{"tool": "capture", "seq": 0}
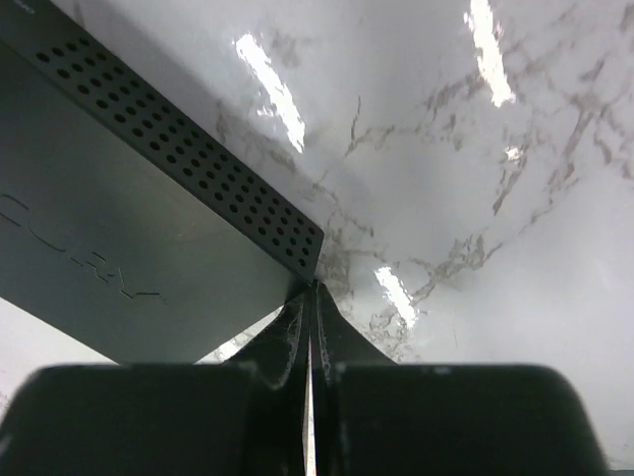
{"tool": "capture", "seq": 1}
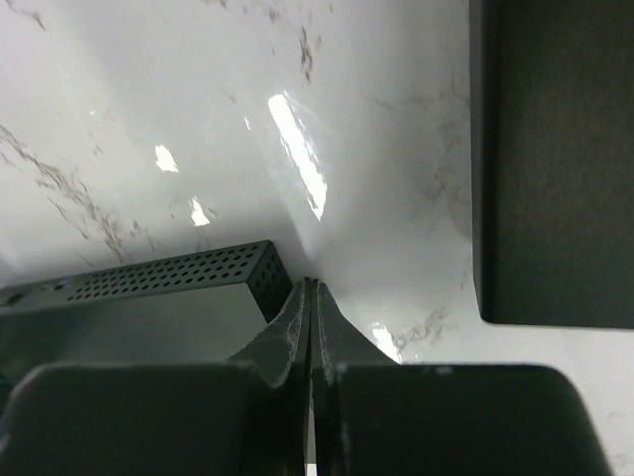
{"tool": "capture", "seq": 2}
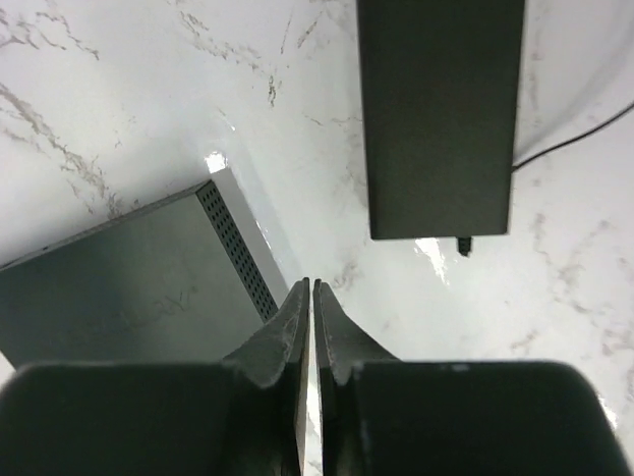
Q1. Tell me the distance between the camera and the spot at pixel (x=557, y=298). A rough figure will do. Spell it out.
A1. twenty-one centimetres

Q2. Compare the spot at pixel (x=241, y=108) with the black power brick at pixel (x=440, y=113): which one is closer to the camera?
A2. the black power brick at pixel (x=440, y=113)

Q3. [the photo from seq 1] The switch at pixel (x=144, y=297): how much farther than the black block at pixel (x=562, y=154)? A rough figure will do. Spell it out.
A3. seven centimetres

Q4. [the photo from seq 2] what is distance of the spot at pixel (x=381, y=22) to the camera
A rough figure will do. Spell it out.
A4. fourteen centimetres

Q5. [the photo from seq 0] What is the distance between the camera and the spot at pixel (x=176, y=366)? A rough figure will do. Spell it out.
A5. three centimetres

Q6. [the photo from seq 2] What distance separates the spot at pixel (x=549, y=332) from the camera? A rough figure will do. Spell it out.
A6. twenty-two centimetres

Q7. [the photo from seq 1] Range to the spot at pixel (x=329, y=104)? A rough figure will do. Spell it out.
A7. eleven centimetres

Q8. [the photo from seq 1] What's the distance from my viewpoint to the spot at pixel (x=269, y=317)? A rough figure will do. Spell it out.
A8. fourteen centimetres

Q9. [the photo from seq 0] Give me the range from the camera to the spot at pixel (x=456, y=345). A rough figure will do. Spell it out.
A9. sixteen centimetres

